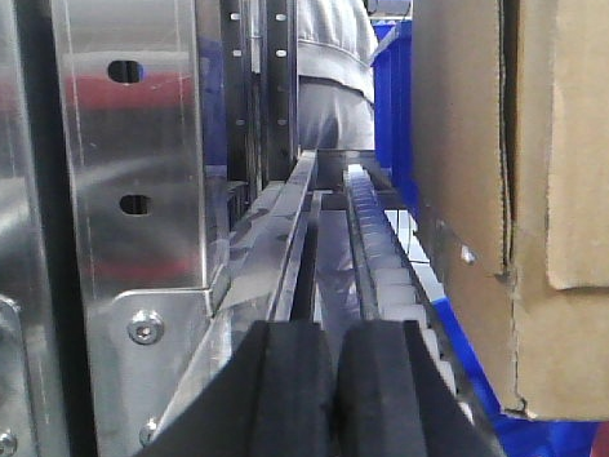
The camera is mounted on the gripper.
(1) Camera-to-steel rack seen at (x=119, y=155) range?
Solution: ~23.0cm
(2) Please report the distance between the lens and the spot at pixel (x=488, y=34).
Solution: ~22.0cm
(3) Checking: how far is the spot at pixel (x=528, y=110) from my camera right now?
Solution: ~20.0cm
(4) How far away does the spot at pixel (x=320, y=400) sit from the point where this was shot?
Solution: ~8.1cm
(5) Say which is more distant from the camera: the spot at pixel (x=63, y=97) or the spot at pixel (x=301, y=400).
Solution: the spot at pixel (x=63, y=97)
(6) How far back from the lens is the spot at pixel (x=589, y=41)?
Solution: ~18.3cm
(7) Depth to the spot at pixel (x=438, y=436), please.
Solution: ~7.5cm
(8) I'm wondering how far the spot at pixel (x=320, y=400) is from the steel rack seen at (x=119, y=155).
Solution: ~17.0cm
